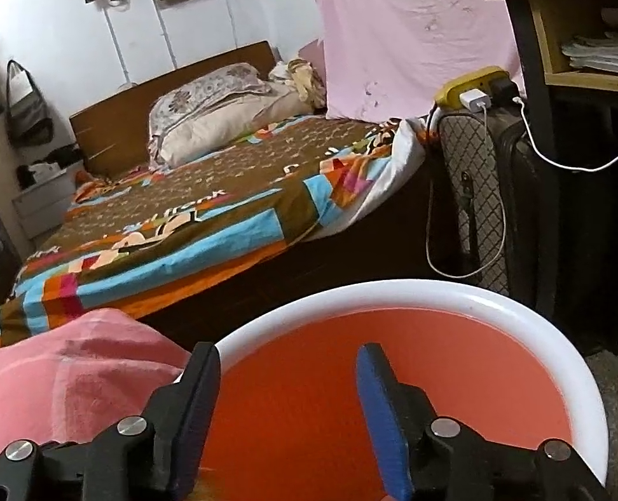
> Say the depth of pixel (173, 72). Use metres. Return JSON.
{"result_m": 2.246}
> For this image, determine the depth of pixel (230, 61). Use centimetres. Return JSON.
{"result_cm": 234.9}
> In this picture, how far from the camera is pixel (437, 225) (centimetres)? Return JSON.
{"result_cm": 78.3}
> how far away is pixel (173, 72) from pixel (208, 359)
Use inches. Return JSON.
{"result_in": 101.9}
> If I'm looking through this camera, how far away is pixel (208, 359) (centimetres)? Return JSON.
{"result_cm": 10.5}
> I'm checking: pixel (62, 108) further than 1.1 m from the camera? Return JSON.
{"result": true}
